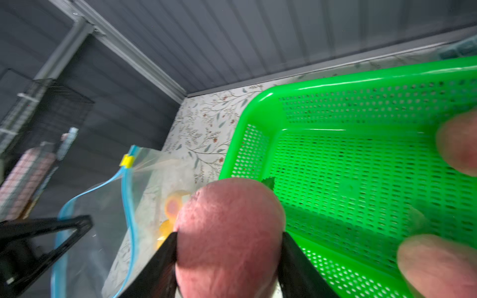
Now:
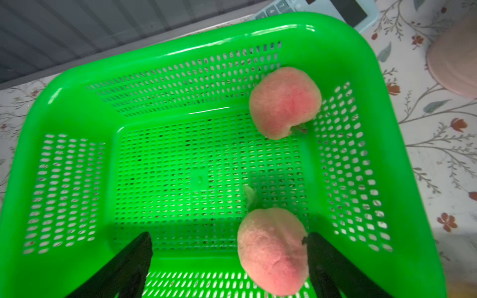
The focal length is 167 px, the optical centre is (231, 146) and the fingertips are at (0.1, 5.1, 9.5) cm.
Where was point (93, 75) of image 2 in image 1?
[288, 91]
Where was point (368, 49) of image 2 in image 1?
out of view
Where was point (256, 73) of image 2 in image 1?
[446, 104]
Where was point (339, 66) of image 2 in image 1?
out of view
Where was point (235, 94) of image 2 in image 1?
[406, 121]
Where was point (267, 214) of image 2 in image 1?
[450, 243]
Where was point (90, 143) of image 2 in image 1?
[263, 135]
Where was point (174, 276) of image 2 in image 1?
[312, 255]
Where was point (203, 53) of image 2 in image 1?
[383, 83]
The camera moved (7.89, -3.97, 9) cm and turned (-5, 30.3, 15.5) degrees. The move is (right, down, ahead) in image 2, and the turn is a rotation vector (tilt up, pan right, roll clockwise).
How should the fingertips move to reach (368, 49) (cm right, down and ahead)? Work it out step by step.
Same point in image 1: out of view, so can't triangulate
Depth by eye ≈ 13.8 cm
Right of the camera ≈ 11.4 cm
Down from the camera ≈ -7.5 cm
From the fingertips = (right, down, depth) - fingertips = (11.4, -7.5, 13.8) - (0.1, 5.1, 9.5) = (11.3, -12.6, 4.3) cm
Is that point where the fingertips would close? no
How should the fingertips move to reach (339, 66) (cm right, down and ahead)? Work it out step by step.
Same point in image 1: out of view, so can't triangulate
Depth by eye ≈ 15.8 cm
Right of the camera ≈ 10.3 cm
Down from the camera ≈ -7.1 cm
From the fingertips = (right, down, depth) - fingertips = (10.3, -7.1, 15.8) - (0.1, 5.1, 9.5) = (10.2, -12.2, 6.3) cm
Is that point where the fingertips would close? no
